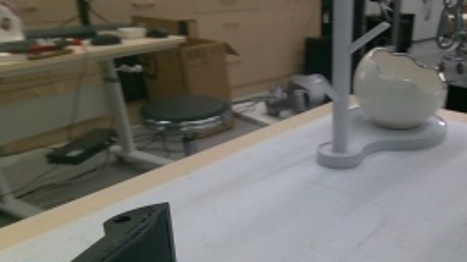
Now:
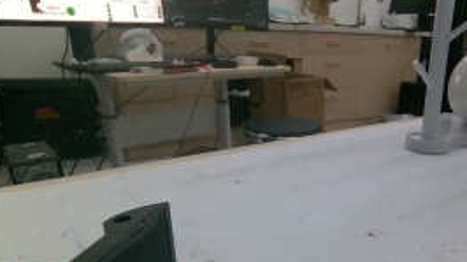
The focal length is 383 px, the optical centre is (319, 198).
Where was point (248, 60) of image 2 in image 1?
[133, 32]
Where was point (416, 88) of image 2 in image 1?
[322, 44]
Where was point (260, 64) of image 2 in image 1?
[149, 36]
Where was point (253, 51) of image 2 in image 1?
[138, 16]
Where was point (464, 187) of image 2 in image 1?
[380, 215]
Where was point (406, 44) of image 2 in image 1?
out of view
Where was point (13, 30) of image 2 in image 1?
out of view
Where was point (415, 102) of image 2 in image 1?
[321, 58]
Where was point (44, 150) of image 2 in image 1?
out of view
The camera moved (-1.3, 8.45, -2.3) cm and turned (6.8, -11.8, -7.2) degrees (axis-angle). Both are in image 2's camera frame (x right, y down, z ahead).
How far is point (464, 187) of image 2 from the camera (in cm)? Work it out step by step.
Match in image 1: (380, 215)
Lens distortion: small
Corrected for the turn = (380, 215) rotated by (-6.8, 11.8, 7.2) degrees = (460, 277)
Shift in y = 277 − 187 = 90 px
Pixels from centre = 277 − 198 = 79 px
Depth = (focal length × move down − pixels from centre × move ahead) ÷ shift = (383 × 8.45 − 79 × (-2.3)) ÷ 90 = (3236.35 − (-181.7)) ÷ 90 = 3418.05 ÷ 90 = 38.0 cm
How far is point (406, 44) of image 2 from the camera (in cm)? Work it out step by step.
Match in image 1: out of view, so can't triangulate
Depth ≈ 328.0 cm
